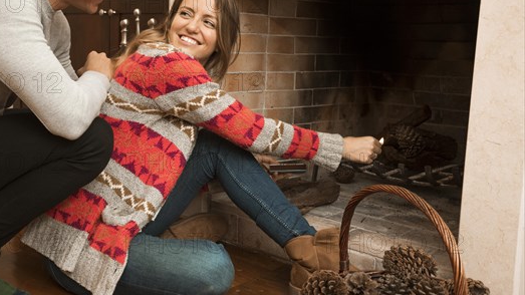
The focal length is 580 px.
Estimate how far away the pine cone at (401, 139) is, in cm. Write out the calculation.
Edges: (382, 143), (424, 143)
Physical size ≈ 13.1 cm
Size in the image = 424 − 382 = 42 px
Depth = focal length × physical size / size in the image = 580 × 13.1 / 42 = 180.9 cm
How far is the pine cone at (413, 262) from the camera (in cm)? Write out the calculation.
Edges: (382, 262), (435, 262)
Physical size ≈ 10.7 cm
Size in the image = 435 − 382 = 53 px
Depth = focal length × physical size / size in the image = 580 × 10.7 / 53 = 117.1 cm
